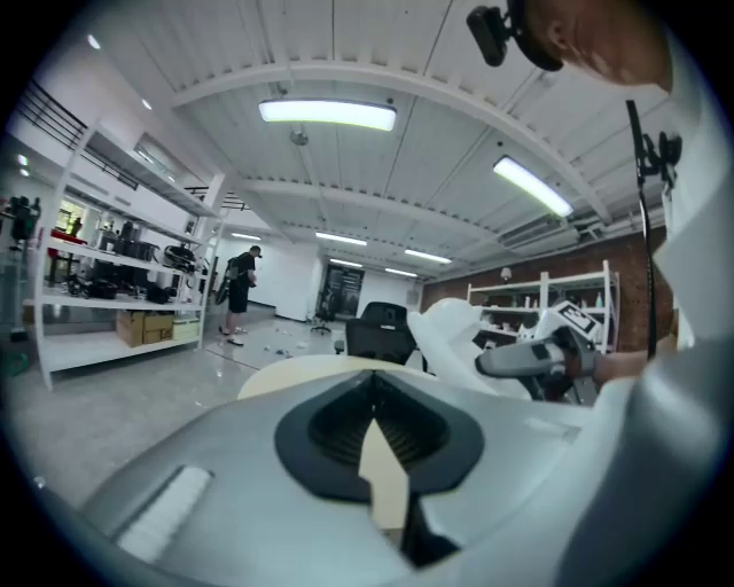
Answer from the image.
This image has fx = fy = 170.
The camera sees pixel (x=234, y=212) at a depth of 4.0m.
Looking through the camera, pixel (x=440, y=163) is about 1.7m away.
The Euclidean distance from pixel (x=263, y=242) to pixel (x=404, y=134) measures 4.8m.
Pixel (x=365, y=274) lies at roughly 5.2m from the camera.
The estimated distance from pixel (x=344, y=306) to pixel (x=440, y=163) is 4.3m.
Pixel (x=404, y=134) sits 1.4m from the camera.
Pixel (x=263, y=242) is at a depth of 4.6m.
